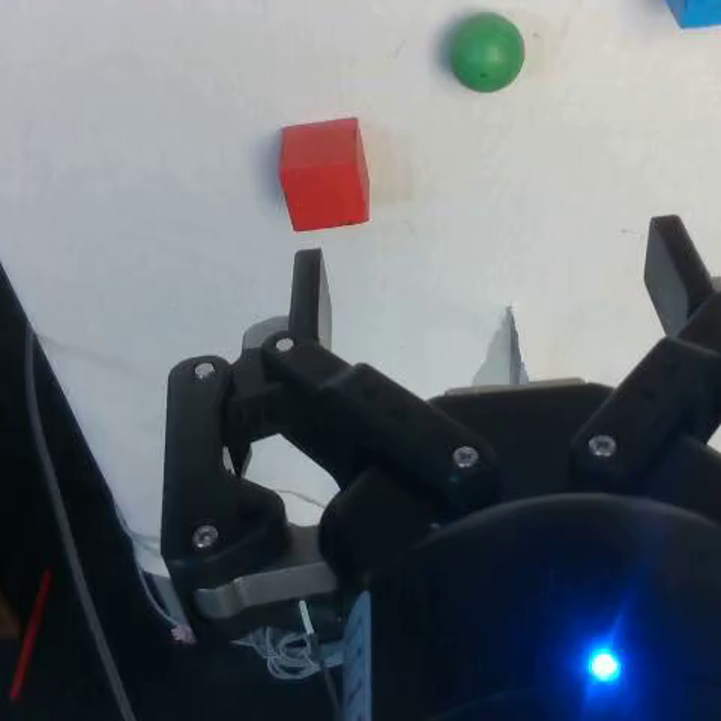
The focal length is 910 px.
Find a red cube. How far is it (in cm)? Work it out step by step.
Position in the image: (323, 171)
Endpoints: (316, 122), (330, 227)
Apparent span = sqrt((330 - 316)**2 + (227 - 122)**2) = 106 px
True span ~ 6.8 cm
Distance from the camera = focal length * true span / apparent span = 910 * 6.8 / 106 = 58.4 cm
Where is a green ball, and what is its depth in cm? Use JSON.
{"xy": [484, 53], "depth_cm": 51.6}
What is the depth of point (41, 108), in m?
0.587
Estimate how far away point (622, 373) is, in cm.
75.4
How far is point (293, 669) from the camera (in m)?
1.100
